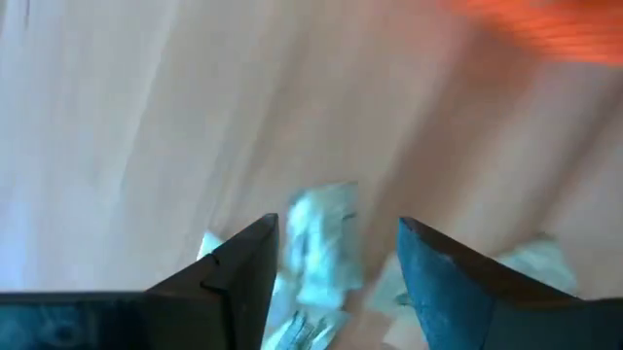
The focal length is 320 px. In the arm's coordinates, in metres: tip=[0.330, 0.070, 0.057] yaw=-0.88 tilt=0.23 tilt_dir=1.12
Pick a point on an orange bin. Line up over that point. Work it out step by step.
Orange bin: pixel (571, 28)
Going straight down, the gripper lands at: (344, 198)
Offset right in the image ≈ 0.082 m
Offset up in the image ≈ 0.072 m
Image right, in the arm's axes = (cos(yaw), sin(yaw)) = (cos(-0.88), sin(-0.88)) = (0.637, -0.771)
Image up, in the arm's axes = (-sin(yaw), cos(yaw)) = (0.771, 0.637)
Move = offset right × image right + offset up × image up = 0.082 × (0.637, -0.771) + 0.072 × (0.771, 0.637) = (0.108, -0.017) m
New position = tip + move = (0.330, 0.070) + (0.108, -0.017) = (0.438, 0.053) m
Distance to move = √(0.108² + (-0.017)²) = 0.109 m
Lined up before the move (within 0.02 m)? 0.109 ≥ 0.02, so no
